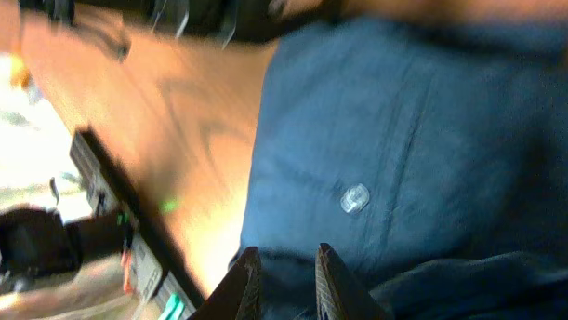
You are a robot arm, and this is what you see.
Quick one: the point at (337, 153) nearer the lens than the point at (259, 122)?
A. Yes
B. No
A
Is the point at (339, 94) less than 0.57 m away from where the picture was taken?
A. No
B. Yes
B
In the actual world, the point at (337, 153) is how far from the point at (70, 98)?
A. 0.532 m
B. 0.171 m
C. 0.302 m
A
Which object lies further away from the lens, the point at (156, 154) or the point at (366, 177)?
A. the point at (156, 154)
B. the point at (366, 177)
A
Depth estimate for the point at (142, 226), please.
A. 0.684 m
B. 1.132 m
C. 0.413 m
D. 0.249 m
C
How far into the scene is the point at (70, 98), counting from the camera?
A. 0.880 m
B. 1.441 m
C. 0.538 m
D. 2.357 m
C
